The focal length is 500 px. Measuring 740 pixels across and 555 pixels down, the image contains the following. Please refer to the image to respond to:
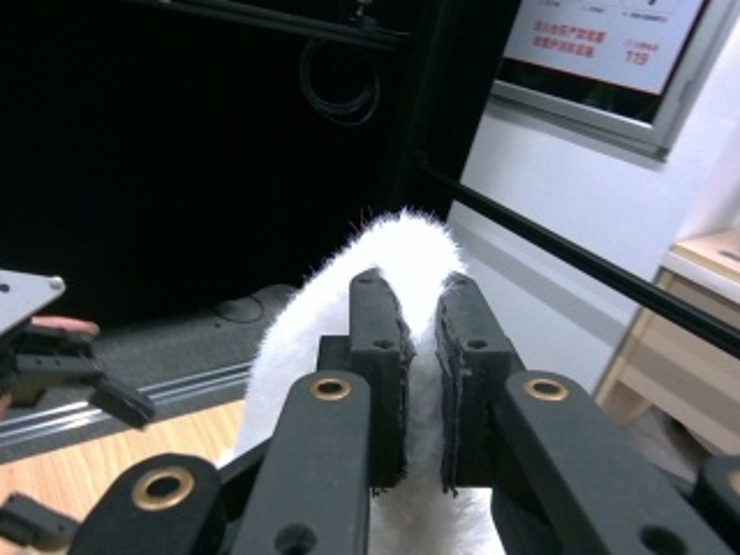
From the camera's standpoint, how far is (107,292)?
4.738ft

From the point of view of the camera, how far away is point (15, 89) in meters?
1.043

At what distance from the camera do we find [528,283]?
60.71 inches

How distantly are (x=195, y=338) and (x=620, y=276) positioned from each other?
1.297 metres

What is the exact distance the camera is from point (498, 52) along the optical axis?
4.066 feet

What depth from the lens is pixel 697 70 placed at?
111.2 cm

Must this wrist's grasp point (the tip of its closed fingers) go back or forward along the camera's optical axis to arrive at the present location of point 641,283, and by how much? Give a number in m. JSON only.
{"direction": "forward", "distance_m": 0.890}

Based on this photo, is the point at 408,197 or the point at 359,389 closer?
the point at 359,389

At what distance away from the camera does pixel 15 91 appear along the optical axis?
1045 millimetres

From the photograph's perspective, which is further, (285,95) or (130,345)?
(130,345)

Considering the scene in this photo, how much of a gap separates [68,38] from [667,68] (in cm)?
133.0

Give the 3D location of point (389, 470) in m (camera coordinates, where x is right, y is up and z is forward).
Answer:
(0.003, -0.032, 0.082)

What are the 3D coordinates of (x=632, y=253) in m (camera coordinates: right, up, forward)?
(0.673, 0.062, 1.290)

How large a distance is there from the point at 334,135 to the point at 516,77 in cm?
56.7

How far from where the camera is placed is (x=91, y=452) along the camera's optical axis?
0.537m

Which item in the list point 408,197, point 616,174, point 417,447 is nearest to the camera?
point 417,447

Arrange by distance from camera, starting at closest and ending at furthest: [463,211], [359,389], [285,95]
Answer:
[359,389], [285,95], [463,211]

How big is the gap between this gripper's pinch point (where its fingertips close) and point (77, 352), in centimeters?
27.3

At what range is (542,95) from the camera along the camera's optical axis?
4.575 ft

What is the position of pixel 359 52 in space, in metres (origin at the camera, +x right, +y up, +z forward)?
(-0.030, 0.649, 1.441)

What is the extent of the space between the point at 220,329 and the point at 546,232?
3.765 ft

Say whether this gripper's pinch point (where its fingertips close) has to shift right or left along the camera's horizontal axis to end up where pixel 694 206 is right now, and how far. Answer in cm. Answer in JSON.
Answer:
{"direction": "right", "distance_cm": 75.5}

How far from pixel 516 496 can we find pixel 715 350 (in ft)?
4.613

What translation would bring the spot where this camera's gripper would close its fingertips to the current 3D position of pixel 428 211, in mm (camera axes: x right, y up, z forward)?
(166, 201, 1379)

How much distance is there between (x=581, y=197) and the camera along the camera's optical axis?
1.364 m

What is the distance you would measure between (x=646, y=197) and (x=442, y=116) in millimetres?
565

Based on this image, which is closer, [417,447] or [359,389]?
[359,389]
